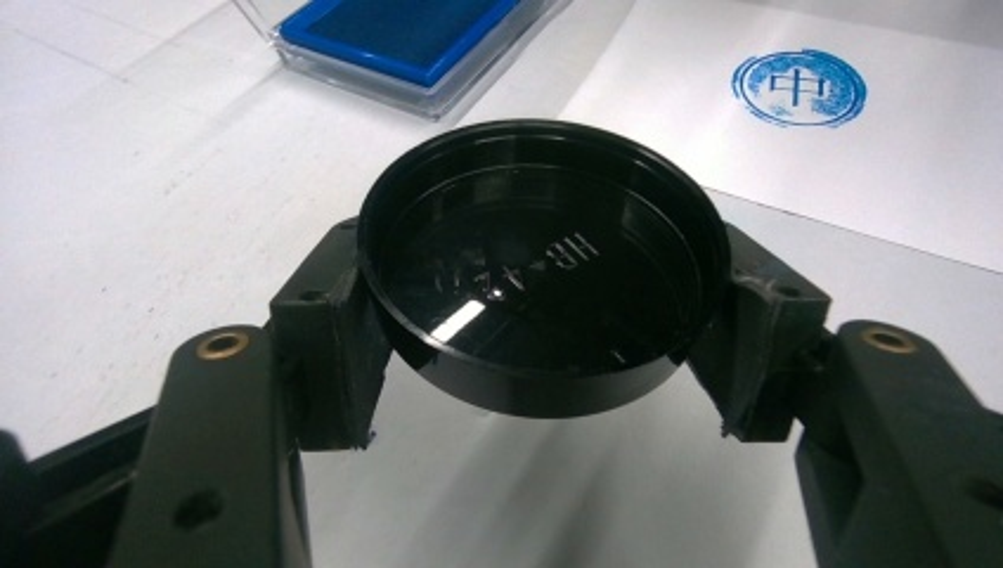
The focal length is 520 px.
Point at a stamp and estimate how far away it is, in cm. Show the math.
Location: (798, 88)
Endpoints: (732, 84), (864, 90)
Apparent span = sqrt((864 - 732)**2 + (90 - 84)**2) = 132 px
Actual span ~ 4.5 cm
Distance = focal length * actual span / apparent span = 520 * 4.5 / 132 = 17.7 cm
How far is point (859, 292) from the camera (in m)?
0.140
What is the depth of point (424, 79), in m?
0.188
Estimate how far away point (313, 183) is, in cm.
18.6
